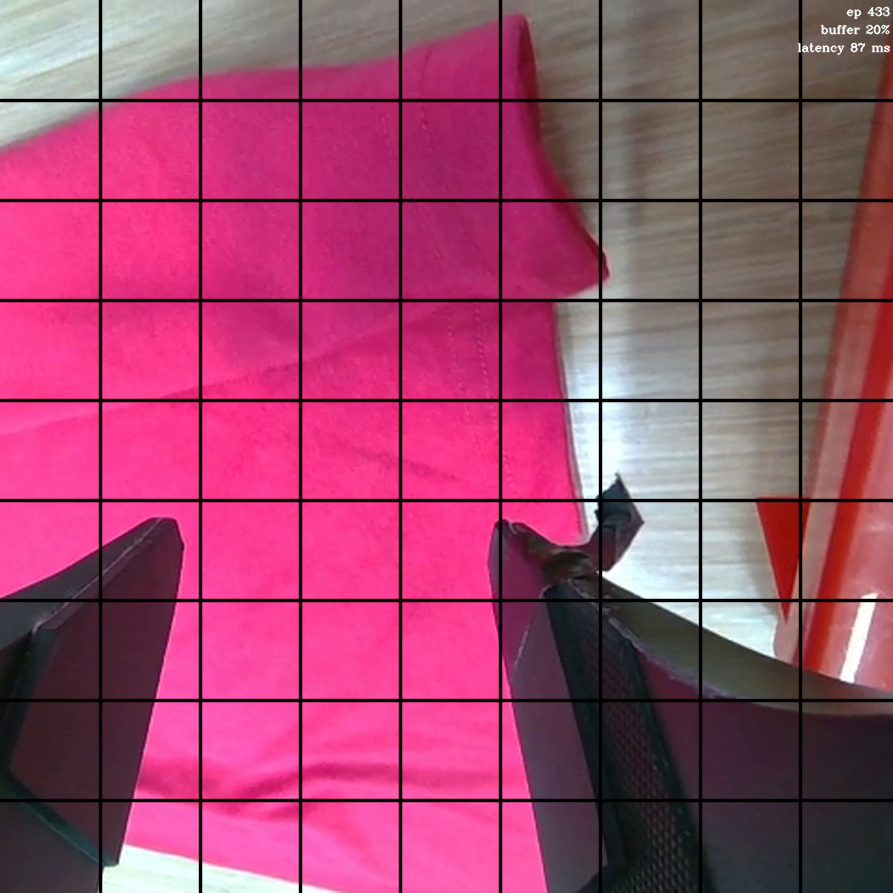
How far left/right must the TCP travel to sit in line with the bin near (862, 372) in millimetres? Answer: right 58 mm
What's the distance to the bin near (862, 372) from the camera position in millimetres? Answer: about 77 mm
